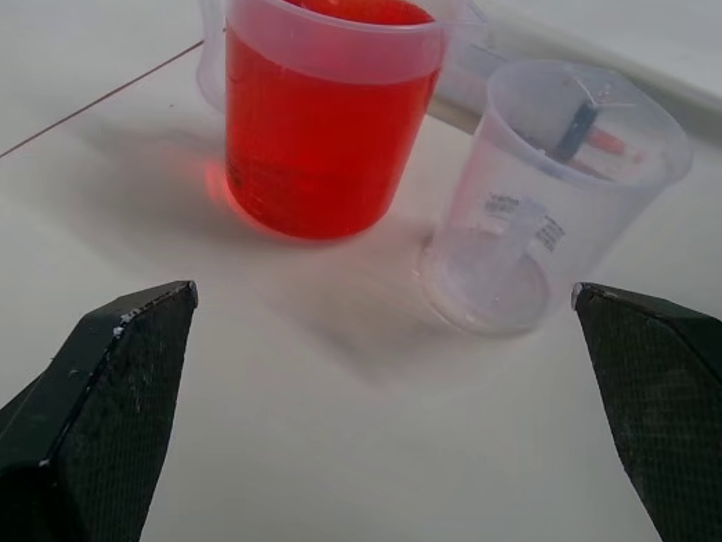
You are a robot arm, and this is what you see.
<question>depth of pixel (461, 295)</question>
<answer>229 mm.</answer>
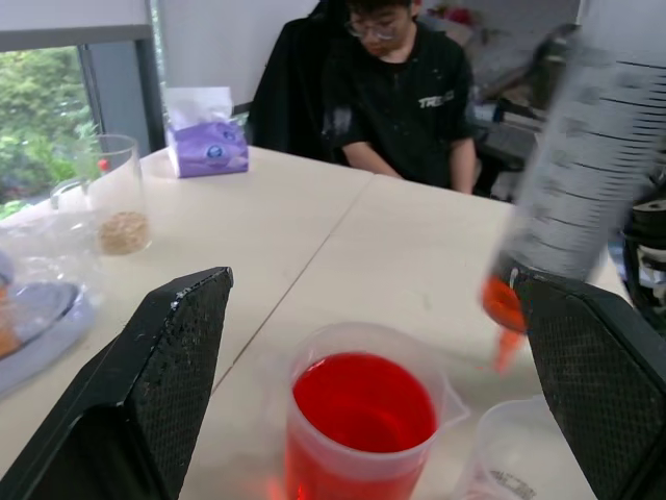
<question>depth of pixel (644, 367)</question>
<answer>60 mm.</answer>
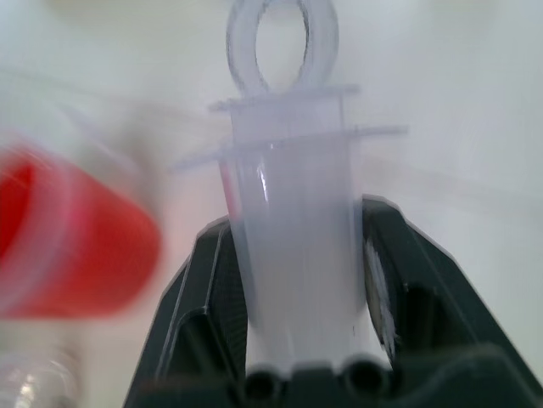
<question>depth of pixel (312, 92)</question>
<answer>75 mm.</answer>
